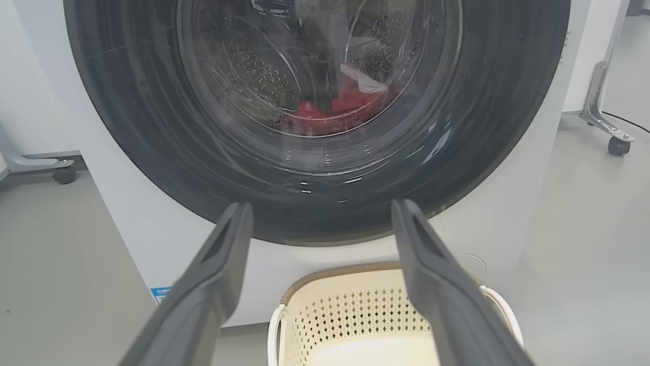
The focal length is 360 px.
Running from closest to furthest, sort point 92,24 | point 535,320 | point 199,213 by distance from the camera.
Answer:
point 92,24 < point 199,213 < point 535,320

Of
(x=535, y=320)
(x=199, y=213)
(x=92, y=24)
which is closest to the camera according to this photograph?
(x=92, y=24)

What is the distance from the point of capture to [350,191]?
422mm

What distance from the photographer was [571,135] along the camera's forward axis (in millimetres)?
1127

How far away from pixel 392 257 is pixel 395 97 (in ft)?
0.752

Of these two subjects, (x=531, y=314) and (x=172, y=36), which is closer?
(x=172, y=36)

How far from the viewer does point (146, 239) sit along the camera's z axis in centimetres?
49.1

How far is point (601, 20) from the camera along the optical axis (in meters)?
0.925

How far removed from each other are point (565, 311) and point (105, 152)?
2.529 ft

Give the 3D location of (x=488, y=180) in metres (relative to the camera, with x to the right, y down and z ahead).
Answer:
(0.208, -0.004, 0.457)

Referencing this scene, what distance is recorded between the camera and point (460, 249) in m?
0.534

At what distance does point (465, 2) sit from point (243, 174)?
0.295 metres

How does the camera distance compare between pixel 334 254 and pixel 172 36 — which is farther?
pixel 334 254

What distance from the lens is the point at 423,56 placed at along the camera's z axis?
1.311ft

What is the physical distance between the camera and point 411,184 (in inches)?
16.12

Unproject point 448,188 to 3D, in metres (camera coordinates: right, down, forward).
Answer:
(0.140, 0.007, 0.408)

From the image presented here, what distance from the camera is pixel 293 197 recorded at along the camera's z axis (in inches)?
16.67

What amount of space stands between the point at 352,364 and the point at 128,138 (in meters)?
0.419

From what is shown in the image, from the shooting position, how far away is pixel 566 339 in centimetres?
59.4

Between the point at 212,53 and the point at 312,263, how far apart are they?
30.8 centimetres

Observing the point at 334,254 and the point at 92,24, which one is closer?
the point at 92,24

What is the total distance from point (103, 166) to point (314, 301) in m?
0.330

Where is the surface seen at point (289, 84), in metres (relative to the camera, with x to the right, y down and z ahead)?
(-0.043, -0.120, 0.431)
